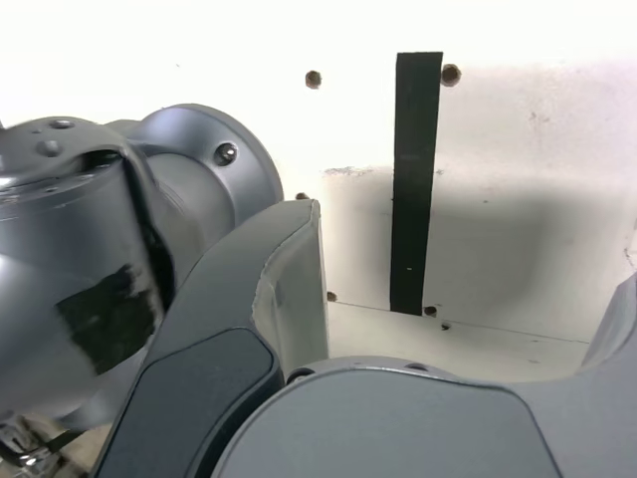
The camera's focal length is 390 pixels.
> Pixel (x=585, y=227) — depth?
7.3 inches from the camera.
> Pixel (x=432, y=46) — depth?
6.6 inches from the camera.
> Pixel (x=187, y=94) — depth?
8.6 inches from the camera.
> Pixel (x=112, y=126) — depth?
9.2 inches from the camera.
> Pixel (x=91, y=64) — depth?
8.9 inches from the camera.
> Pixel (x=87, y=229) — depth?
5.2 inches from the camera.
